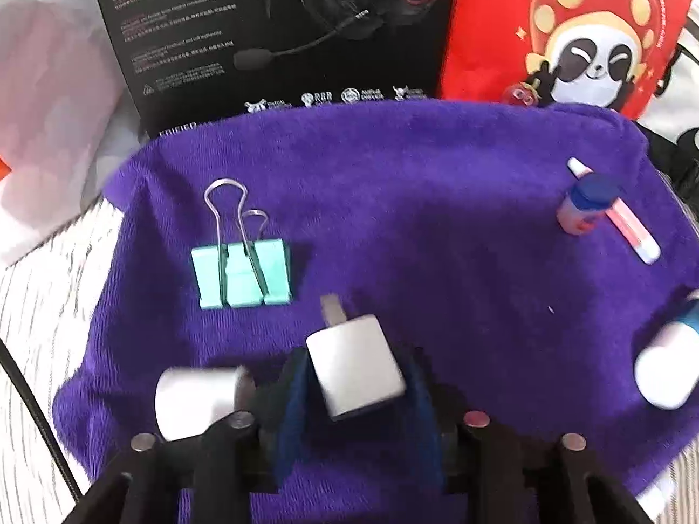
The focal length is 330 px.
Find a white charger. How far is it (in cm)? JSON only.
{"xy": [355, 364], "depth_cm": 10.3}
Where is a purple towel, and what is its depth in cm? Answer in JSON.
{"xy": [416, 199], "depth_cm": 17.0}
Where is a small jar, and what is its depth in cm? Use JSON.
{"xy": [586, 205], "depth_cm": 14.0}
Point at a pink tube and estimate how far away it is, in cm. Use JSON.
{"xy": [627, 220], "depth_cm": 15.8}
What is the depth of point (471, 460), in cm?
6.5
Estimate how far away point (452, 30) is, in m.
0.16
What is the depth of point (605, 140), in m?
0.18
